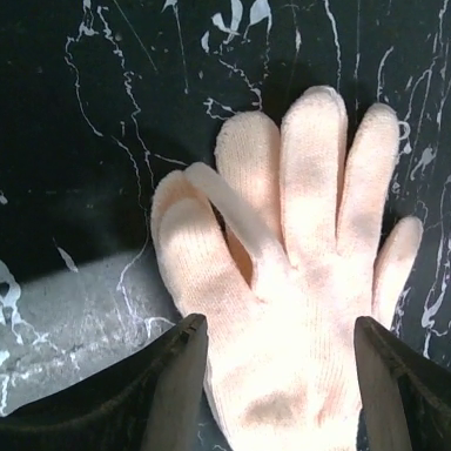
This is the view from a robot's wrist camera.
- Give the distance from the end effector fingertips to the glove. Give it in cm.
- 3.4 cm
